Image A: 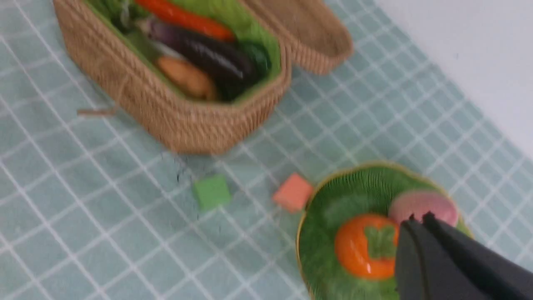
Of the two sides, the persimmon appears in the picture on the right.
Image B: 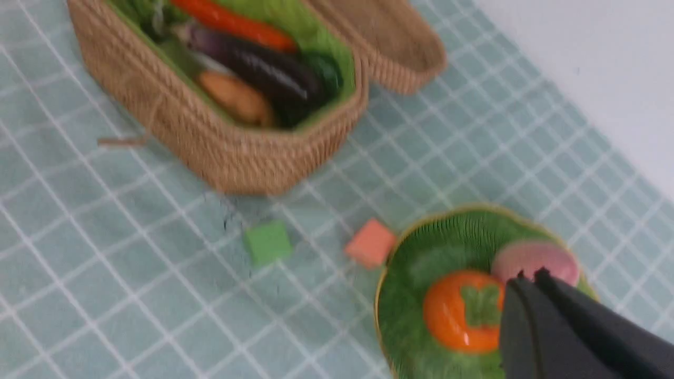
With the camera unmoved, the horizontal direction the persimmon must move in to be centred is left.
